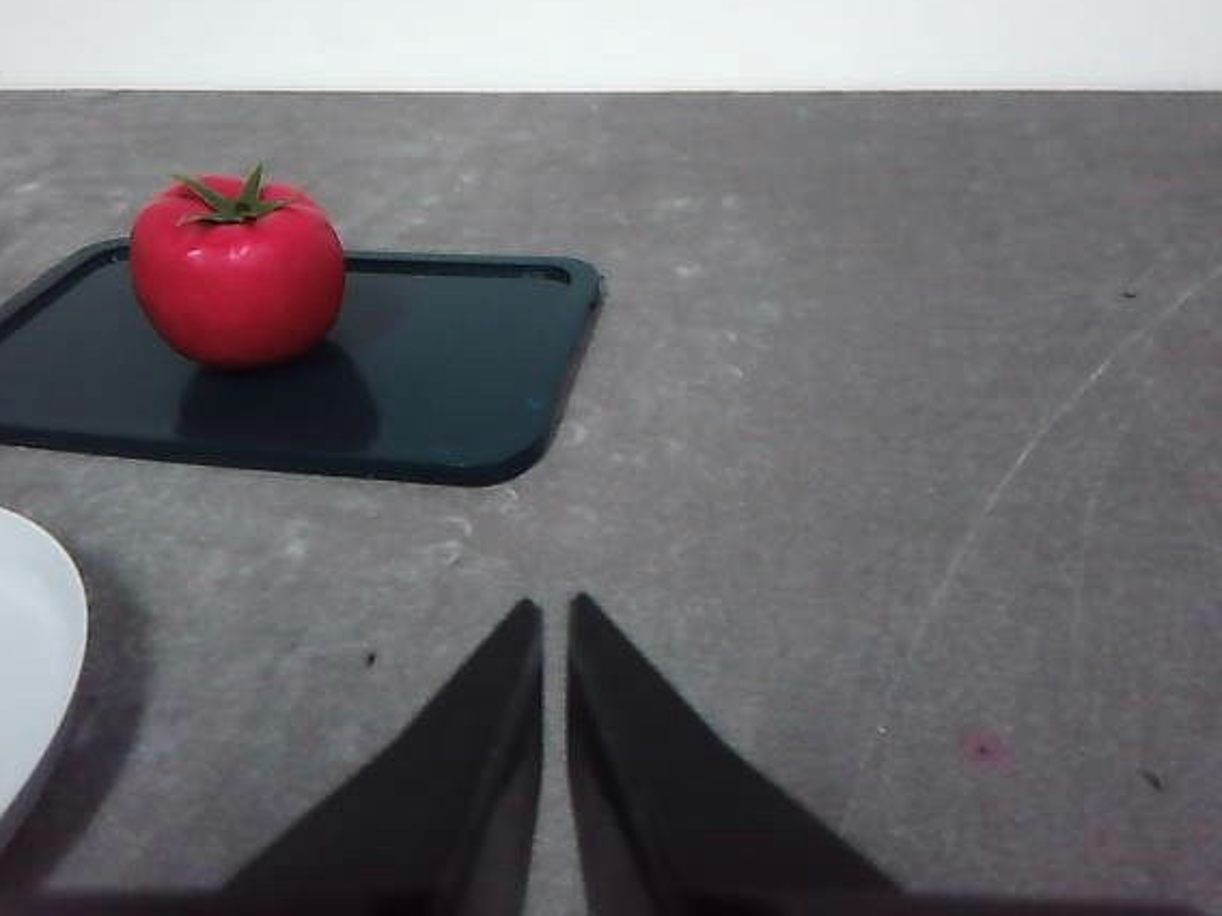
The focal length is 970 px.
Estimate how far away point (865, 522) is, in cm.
30.6
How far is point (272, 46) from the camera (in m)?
0.729
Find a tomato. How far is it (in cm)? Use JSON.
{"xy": [238, 259], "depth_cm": 36.0}
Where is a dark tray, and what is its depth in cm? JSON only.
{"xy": [438, 378], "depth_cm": 38.3}
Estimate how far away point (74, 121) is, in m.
0.707
